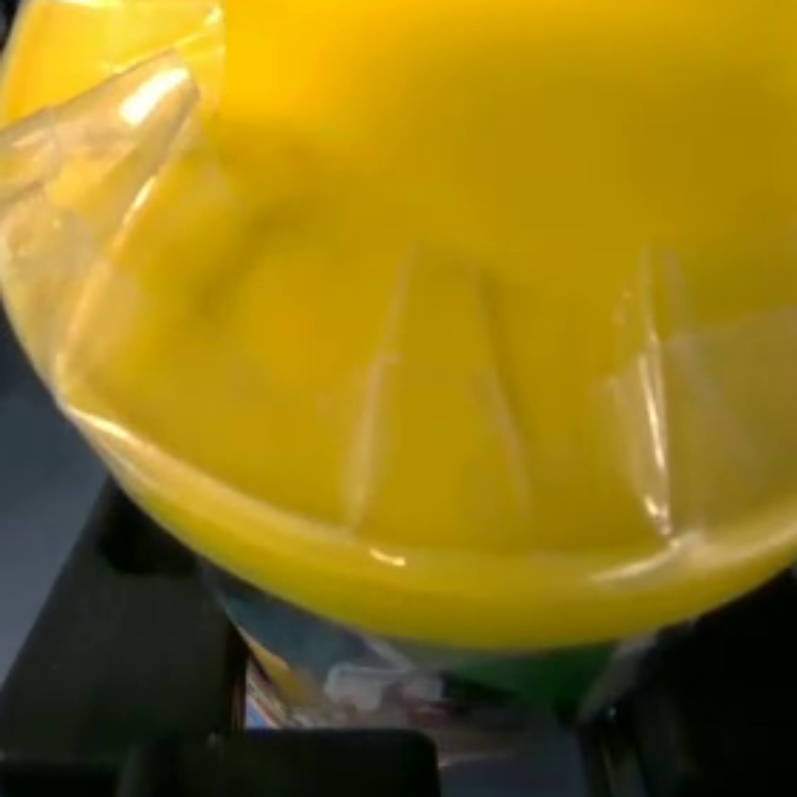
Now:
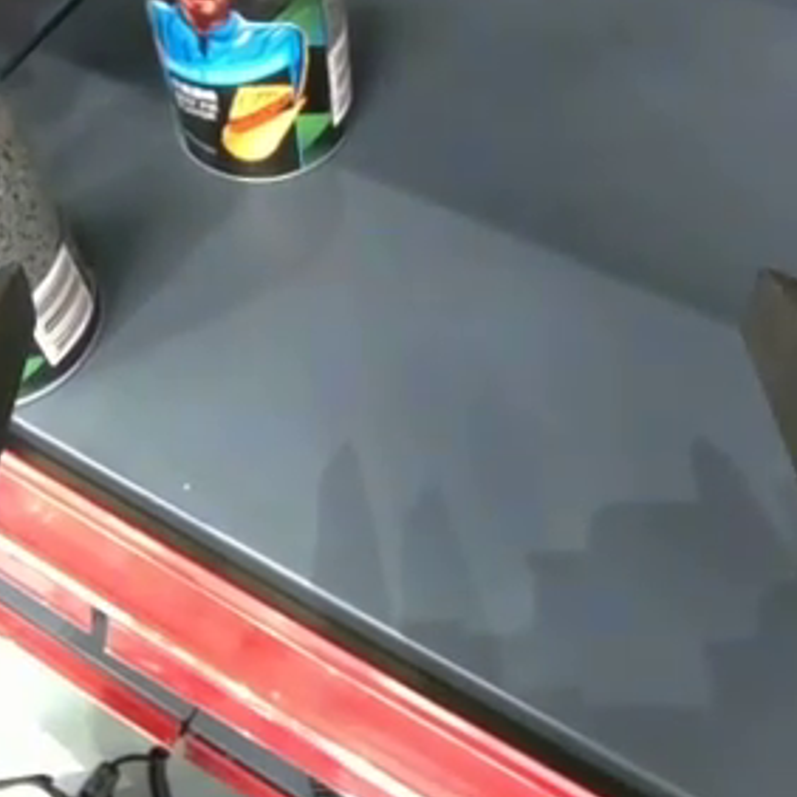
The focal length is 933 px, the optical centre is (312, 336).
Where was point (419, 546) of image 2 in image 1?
out of view
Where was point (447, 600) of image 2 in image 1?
out of view
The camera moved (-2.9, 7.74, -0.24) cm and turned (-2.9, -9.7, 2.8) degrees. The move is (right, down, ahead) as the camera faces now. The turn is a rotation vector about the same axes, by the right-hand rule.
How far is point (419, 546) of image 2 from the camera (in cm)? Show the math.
Match in image 1: out of view, so can't triangulate
Depth by eye ≈ 25.6 cm
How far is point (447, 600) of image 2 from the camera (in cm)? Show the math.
Match in image 1: out of view, so can't triangulate
Depth by eye ≈ 24.8 cm
